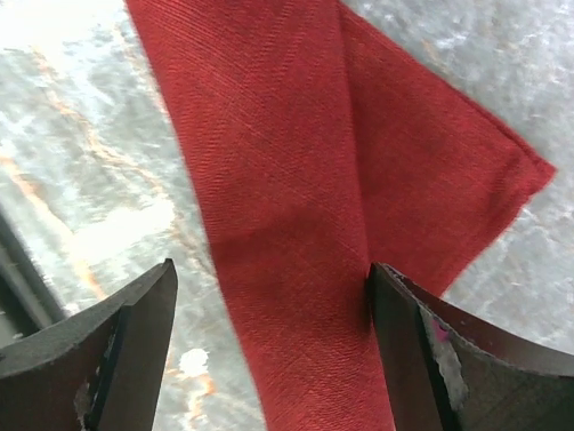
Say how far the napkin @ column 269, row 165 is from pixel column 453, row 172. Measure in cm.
7.1
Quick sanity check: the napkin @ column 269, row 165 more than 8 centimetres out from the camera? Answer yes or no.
yes
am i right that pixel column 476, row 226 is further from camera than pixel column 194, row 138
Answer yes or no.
yes
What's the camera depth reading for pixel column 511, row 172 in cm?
17.0
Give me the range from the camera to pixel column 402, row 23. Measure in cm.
15.4
